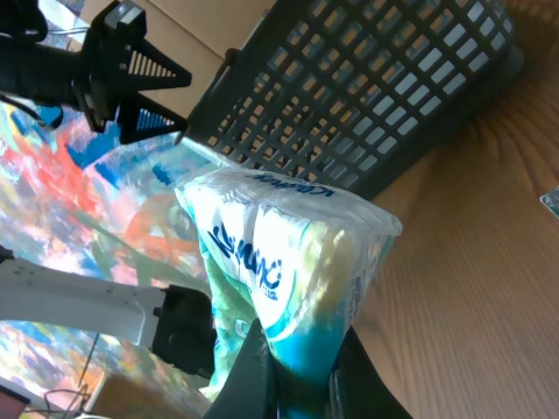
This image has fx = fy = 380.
Tell me if point 252,229 is nearer to the camera than 10 cm.
(a) Yes (b) No
-> (a)
Tell me if point 221,235 is nearer to the camera than 5 cm.
(a) Yes (b) No
-> (b)
Tell me if point 147,75 is nearer to the camera than 20 cm.
(a) Yes (b) No
-> (b)
